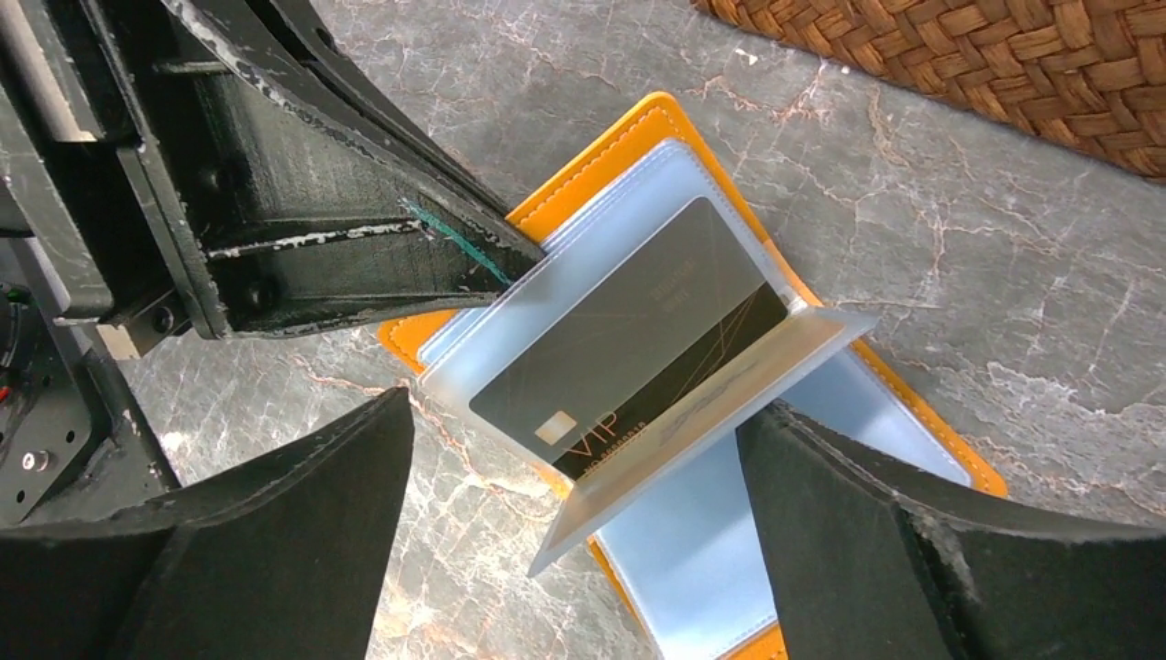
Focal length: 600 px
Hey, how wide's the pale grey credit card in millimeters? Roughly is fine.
About 27 mm, judging by the image.
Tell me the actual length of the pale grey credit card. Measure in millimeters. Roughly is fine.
82 mm.
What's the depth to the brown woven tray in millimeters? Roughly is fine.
It's 145 mm away.
